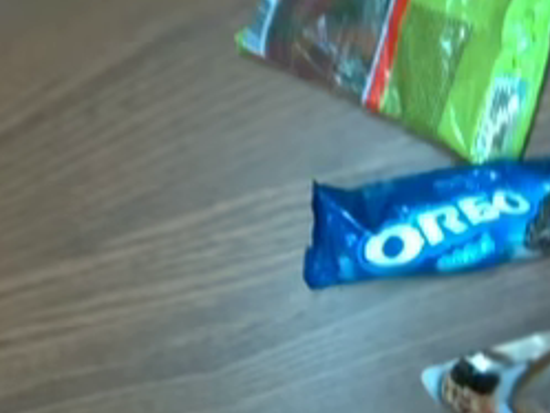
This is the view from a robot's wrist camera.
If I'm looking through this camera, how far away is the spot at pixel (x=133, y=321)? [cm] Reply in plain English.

The depth is 43.2 cm.

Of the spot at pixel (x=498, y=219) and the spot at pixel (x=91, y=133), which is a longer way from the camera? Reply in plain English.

Farther: the spot at pixel (x=91, y=133)

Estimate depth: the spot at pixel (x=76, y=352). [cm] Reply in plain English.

Approximately 43.7 cm.

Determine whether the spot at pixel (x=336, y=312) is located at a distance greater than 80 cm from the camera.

No.

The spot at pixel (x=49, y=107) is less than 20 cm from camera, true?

No.

